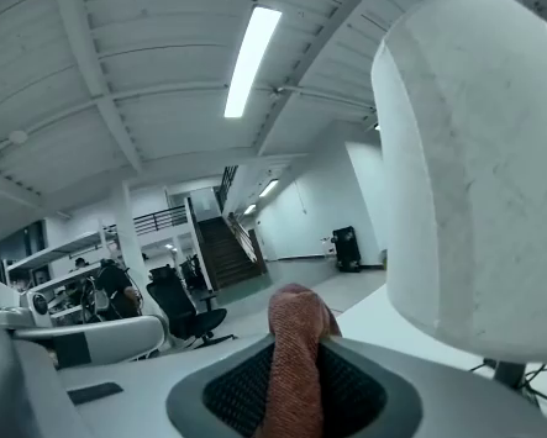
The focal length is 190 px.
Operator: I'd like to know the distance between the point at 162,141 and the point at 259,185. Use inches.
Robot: 109.9 inches
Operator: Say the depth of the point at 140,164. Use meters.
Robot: 2.531 meters
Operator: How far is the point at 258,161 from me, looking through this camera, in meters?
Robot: 3.509 meters
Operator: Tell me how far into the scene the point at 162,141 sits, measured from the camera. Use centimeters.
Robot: 247.1 centimeters
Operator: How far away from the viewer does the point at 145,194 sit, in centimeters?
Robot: 592.9 centimeters
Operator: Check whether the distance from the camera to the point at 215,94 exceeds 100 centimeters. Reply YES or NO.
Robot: YES
